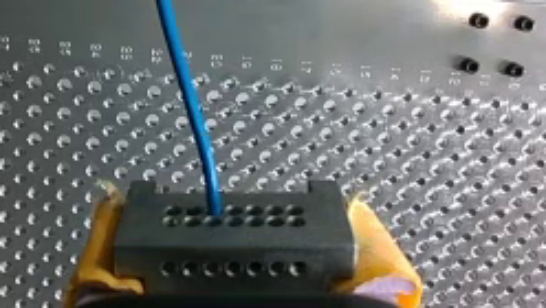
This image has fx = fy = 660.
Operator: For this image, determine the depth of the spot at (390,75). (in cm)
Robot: 44.8
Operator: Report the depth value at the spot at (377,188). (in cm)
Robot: 47.7
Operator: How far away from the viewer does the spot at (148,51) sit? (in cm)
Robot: 43.0
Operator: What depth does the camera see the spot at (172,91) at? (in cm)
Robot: 44.0
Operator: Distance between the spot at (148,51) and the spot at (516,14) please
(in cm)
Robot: 24.0
